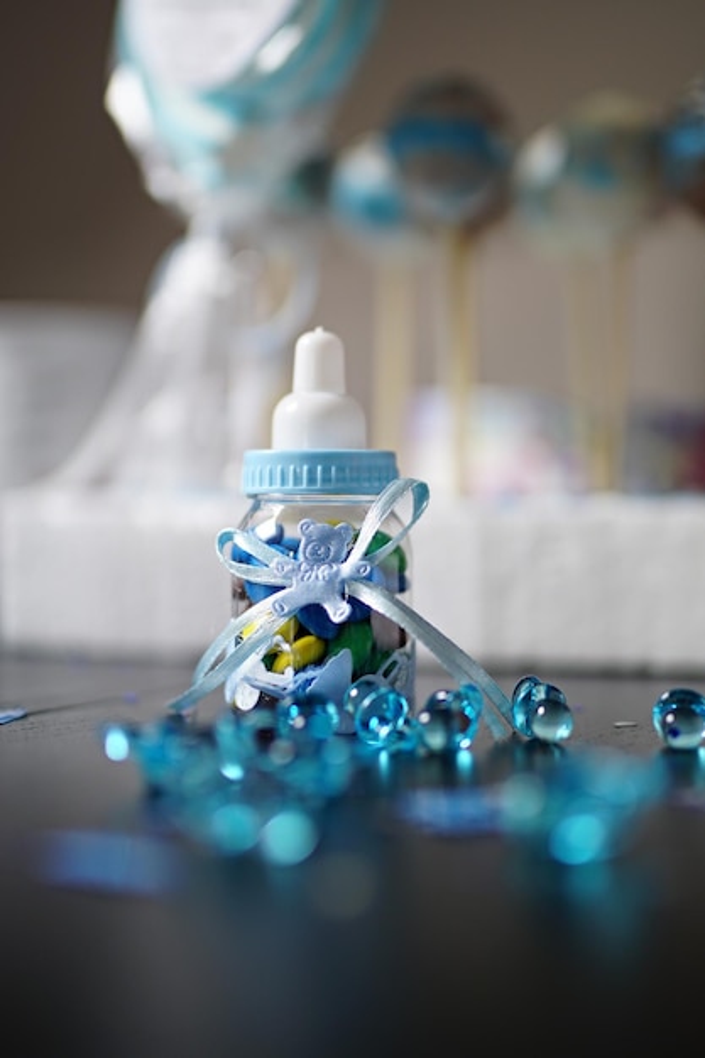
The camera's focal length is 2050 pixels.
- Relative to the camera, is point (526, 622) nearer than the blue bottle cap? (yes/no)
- no
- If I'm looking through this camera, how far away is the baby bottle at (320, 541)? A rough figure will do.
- 45 cm
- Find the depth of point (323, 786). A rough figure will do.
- 42 cm
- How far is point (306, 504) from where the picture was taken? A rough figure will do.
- 47 cm
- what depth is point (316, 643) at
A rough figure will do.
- 45 cm
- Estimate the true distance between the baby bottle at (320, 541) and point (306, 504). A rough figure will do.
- 2 cm
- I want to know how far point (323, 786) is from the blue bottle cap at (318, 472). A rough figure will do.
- 7 cm
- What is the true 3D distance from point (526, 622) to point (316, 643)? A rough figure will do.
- 18 cm
